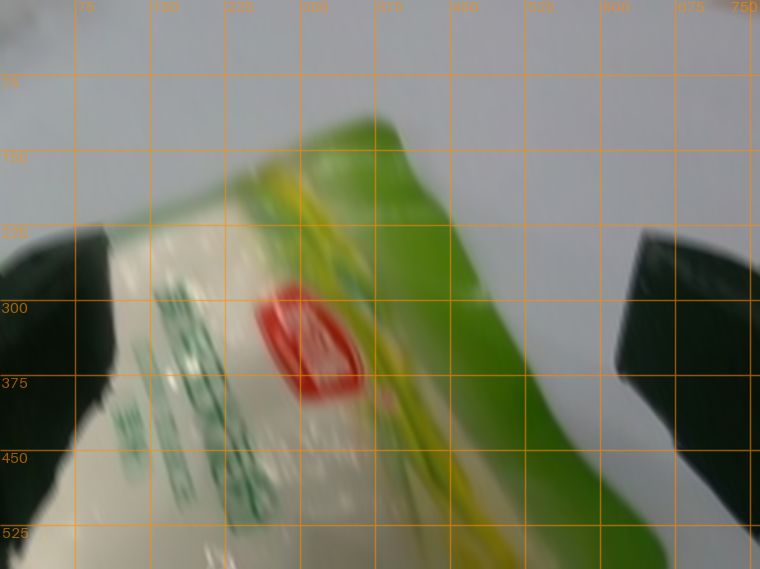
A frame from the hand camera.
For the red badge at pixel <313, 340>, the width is 1.8 cm.
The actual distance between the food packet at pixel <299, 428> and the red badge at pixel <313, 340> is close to 2.4 cm.
